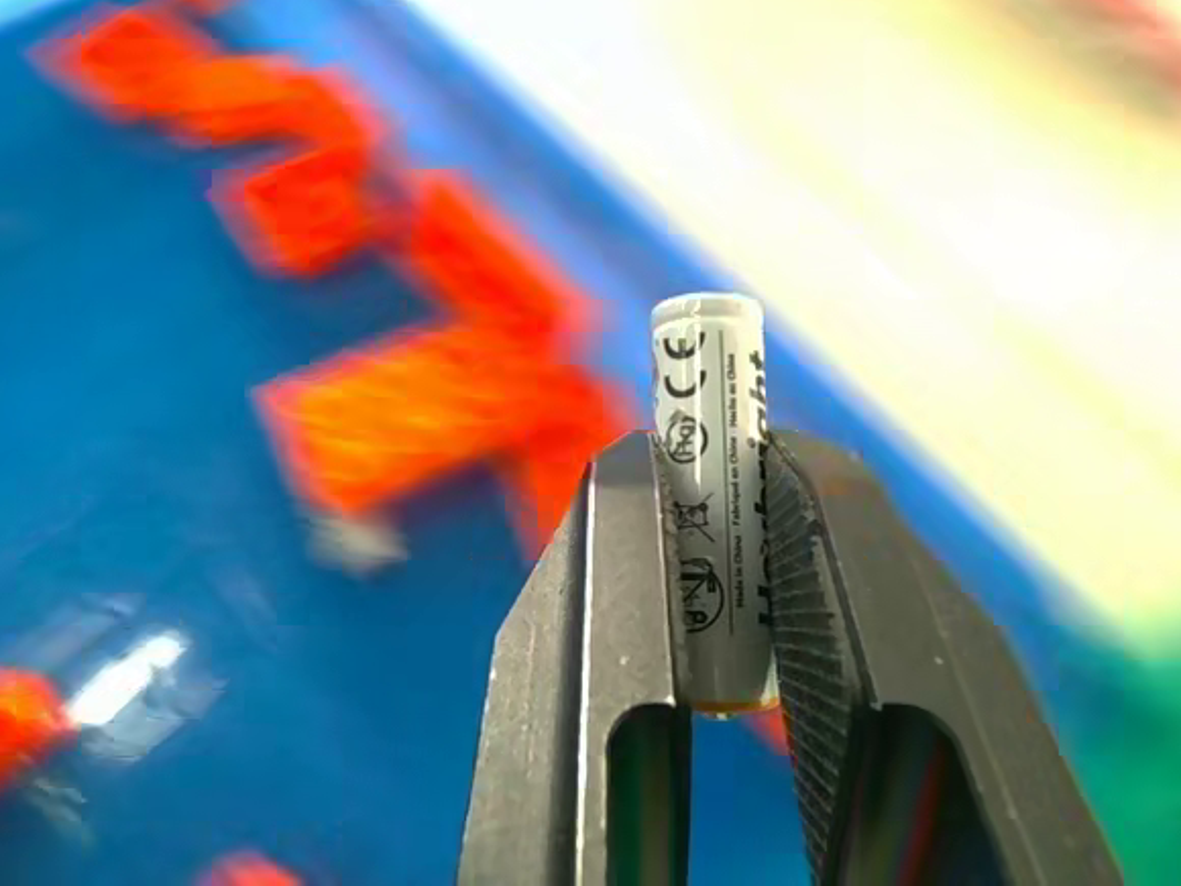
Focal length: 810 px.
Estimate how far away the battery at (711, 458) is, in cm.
9.3
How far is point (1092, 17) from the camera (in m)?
0.273
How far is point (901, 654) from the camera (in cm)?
6.1
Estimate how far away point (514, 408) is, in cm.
19.0
